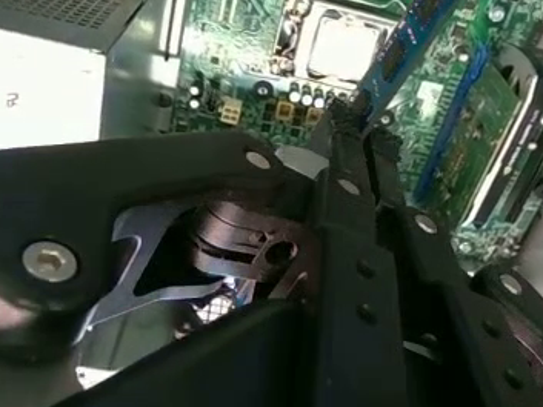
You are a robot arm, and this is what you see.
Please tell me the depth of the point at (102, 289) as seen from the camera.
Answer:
Depth: 75 millimetres.
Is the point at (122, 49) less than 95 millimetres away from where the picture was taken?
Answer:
no
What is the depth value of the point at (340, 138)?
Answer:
The depth is 146 millimetres.
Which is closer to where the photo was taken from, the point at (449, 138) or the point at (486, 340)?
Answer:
The point at (486, 340), it seems.
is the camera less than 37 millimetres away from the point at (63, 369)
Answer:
no
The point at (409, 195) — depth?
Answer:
Looks like 388 millimetres.
